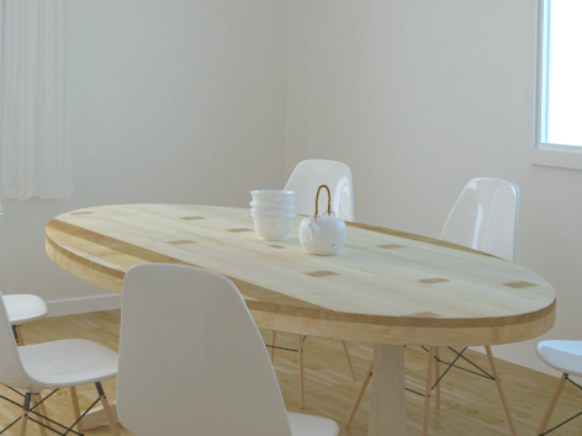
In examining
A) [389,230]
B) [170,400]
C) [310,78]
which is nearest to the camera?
[170,400]

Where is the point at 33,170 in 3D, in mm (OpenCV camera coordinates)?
(-1260, -233, 5349)

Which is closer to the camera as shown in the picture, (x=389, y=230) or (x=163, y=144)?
(x=389, y=230)

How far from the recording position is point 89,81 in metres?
5.58

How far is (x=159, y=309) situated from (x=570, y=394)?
8.89ft

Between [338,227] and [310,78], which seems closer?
[338,227]

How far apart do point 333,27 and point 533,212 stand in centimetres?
169

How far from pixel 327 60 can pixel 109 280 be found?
310cm

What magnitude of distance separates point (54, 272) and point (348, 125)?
1709 millimetres

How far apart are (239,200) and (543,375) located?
6.89 feet

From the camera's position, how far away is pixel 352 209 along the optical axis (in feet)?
15.0

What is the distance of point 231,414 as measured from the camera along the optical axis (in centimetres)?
229

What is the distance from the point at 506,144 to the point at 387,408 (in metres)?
2.14

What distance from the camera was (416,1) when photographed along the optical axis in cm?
532

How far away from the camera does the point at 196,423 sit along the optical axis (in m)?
2.34

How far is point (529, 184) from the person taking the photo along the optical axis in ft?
15.8

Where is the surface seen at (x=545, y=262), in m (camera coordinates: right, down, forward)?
(1.10, 0.19, 4.78)

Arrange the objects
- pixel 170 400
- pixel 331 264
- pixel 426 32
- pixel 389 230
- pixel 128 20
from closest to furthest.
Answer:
pixel 170 400
pixel 331 264
pixel 389 230
pixel 426 32
pixel 128 20

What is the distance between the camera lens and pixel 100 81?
5.62 meters

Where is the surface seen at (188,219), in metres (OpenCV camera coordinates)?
(-0.38, 0.00, 4.05)

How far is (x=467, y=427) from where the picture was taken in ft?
13.5

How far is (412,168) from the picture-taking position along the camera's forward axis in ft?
17.9

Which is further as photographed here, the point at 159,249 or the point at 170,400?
the point at 159,249
